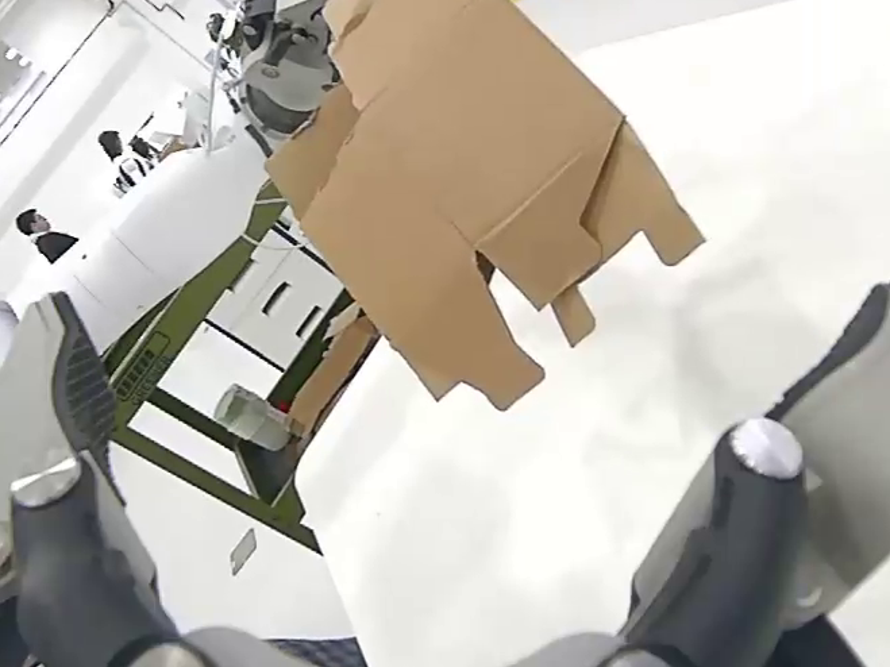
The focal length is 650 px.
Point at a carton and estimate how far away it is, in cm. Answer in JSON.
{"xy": [466, 149], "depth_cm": 27.0}
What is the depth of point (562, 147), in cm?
25.7
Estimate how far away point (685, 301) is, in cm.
41.7
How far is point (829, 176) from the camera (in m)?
0.385
